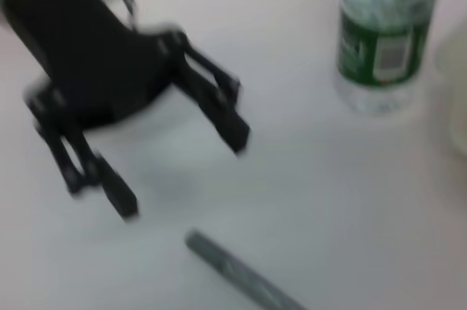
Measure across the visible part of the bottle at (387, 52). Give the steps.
Actual span ≈ 5.4 cm
Edges: (338, 48), (422, 55)
Apparent span = sqrt((422 - 338)^2 + (55 - 48)^2) = 84 px
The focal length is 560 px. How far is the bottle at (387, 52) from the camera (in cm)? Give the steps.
Depth = focal length * actual span / apparent span = 560 * 5.4 / 84 = 36.0 cm
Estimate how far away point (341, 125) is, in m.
0.413
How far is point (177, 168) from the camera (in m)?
0.412
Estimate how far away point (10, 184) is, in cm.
42.4
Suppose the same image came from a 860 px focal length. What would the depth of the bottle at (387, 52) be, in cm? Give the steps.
Depth = focal length * actual span / apparent span = 860 * 5.4 / 84 = 55.3 cm
